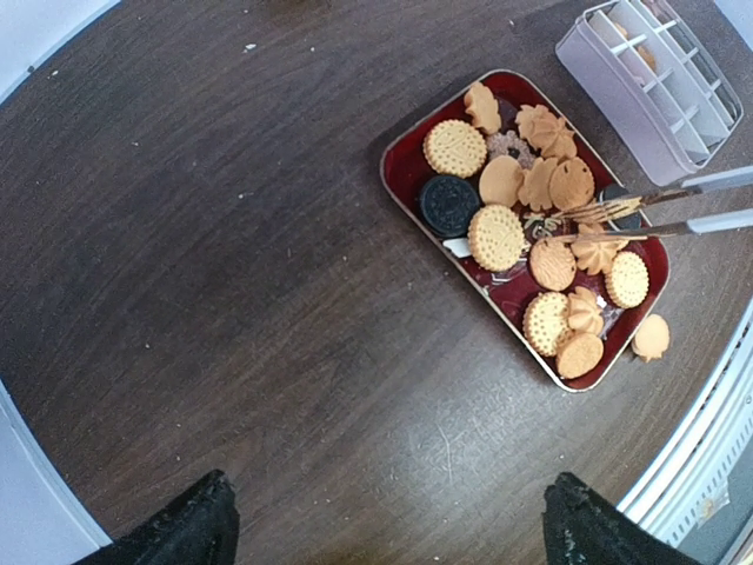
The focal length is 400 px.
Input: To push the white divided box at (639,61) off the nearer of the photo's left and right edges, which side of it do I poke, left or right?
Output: left
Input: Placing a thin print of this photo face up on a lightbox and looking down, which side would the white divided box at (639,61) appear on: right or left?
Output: right
